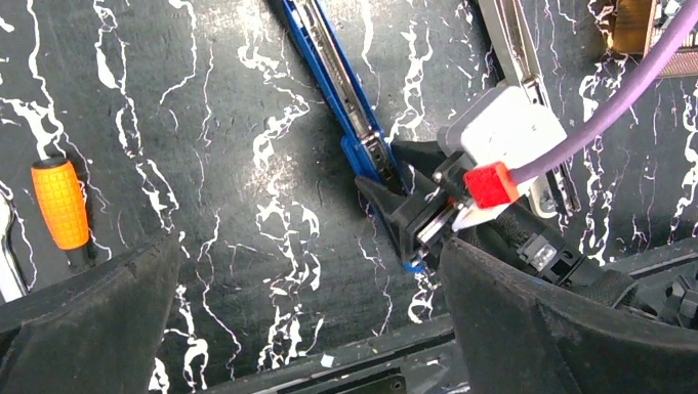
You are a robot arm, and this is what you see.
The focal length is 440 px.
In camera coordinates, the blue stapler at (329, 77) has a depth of 335 millimetres.
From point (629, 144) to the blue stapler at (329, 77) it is 345 millimetres.
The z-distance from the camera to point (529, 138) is 215 millimetres.
